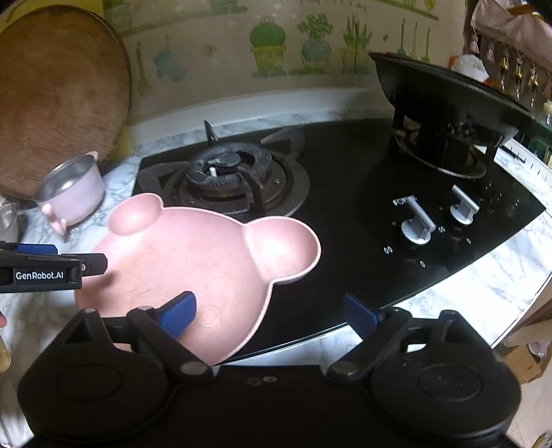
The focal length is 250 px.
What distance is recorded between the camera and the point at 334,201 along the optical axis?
12.24 inches

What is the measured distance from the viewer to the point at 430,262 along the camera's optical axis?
23.4 centimetres

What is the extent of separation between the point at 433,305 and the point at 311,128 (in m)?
0.402

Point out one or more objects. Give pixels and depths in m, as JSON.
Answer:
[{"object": "black wok", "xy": [449, 103], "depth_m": 0.271}, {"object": "knobs", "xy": [417, 224], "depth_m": 0.236}]

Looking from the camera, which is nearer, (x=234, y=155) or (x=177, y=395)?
(x=177, y=395)

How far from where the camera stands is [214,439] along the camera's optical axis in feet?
0.116

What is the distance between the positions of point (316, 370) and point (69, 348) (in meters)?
0.070

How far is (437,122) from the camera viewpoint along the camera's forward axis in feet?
1.048

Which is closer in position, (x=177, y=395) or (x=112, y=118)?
(x=177, y=395)

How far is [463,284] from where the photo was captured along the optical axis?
0.702 ft

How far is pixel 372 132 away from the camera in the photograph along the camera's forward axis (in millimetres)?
471

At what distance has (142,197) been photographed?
0.931ft

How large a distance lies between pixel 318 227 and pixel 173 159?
0.298 meters

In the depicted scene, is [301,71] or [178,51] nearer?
[178,51]

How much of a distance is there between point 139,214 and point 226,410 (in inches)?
11.30

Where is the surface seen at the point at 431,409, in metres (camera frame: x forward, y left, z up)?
(0.036, -0.033, -0.037)

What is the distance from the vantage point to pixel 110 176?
0.417 meters

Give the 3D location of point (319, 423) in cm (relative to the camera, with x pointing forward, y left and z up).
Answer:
(4.0, -1.0, -3.8)
